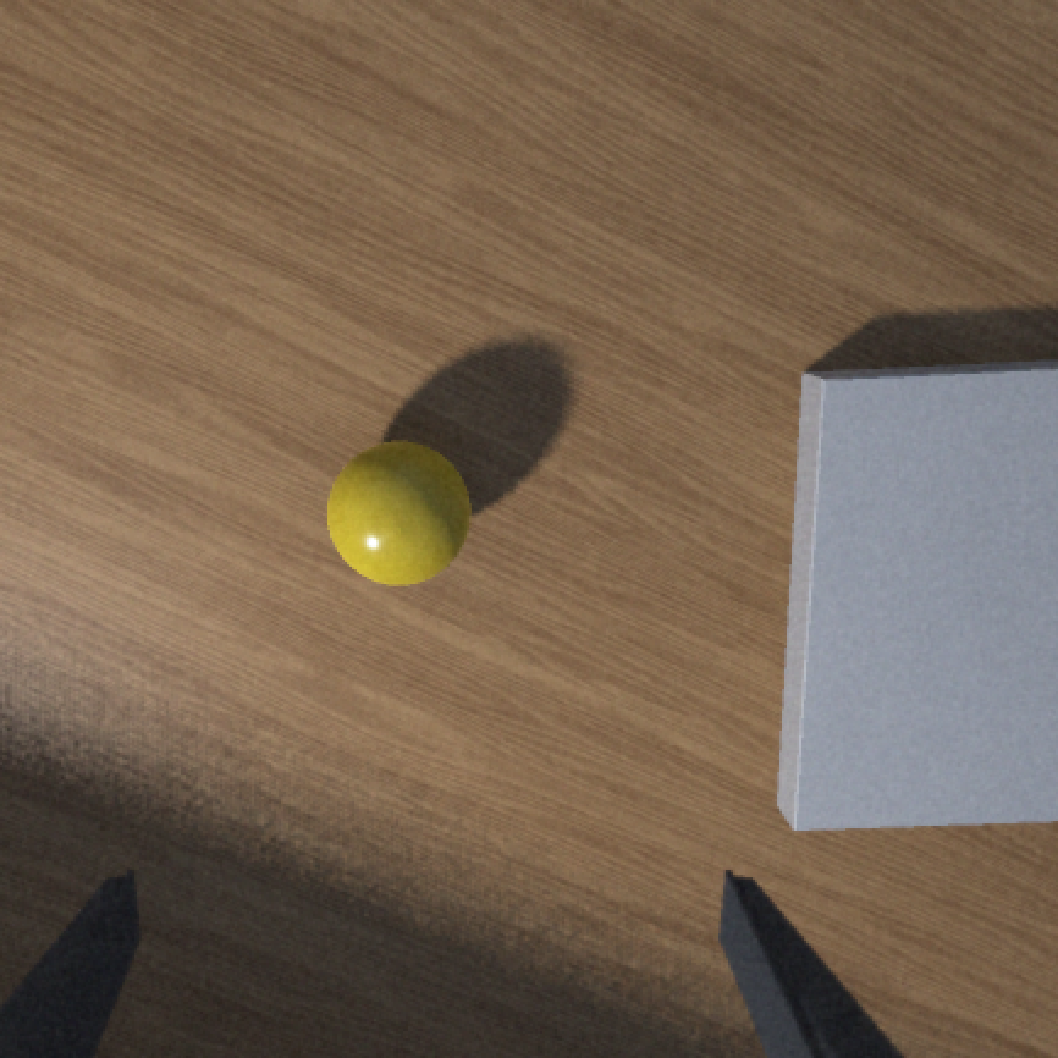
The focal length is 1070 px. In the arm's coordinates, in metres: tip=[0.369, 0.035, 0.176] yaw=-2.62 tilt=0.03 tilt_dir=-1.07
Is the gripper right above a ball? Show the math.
Ball: at (399, 514)
Going straight down, the gripper lands at: (425, 496)
Offset right in the image ≈ -0.009 m
Offset up in the image ≈ -0.006 m
Image right, in the arm's axes = (cos(yaw), sin(yaw)) = (cos(-2.62), sin(-2.62)) = (-0.867, -0.498)
Image up, in the arm's axes = (-sin(yaw), cos(yaw)) = (0.498, -0.867)
Move = offset right × image right + offset up × image up = -0.009 × (-0.867, -0.498) + (-0.006) × (0.498, -0.867) = (0.005, 0.010) m
Target = tip + move = (0.369, 0.035) + (0.005, 0.010) = (0.374, 0.045) m
Length of the move = √(0.005² + 0.010²) = 0.011 m
Lined up (within 0.02 m)? 0.011 < 0.02, so yes
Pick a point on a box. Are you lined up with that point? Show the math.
Box: at (956, 590)
Going straight down, the gripper lands at: (425, 496)
Offset right in the image ≈ 0.215 m
Offset up in the image ≈ -0.046 m
Image right, in the arm's axes = (cos(yaw), sin(yaw)) = (cos(-2.62), sin(-2.62)) = (-0.867, -0.498)
Image up, in the arm's axes = (-sin(yaw), cos(yaw)) = (0.498, -0.867)
Move = offset right × image right + offset up × image up = 0.215 × (-0.867, -0.498) + (-0.046) × (0.498, -0.867) = (-0.209, -0.067) m
Target = tip + move = (0.369, 0.035) + (-0.209, -0.067) = (0.160, -0.032) m
Length of the move = √((-0.209)² + (-0.067)²) = 0.219 m
Lined up (within 0.02 m)? 0.219 ≥ 0.02, so no
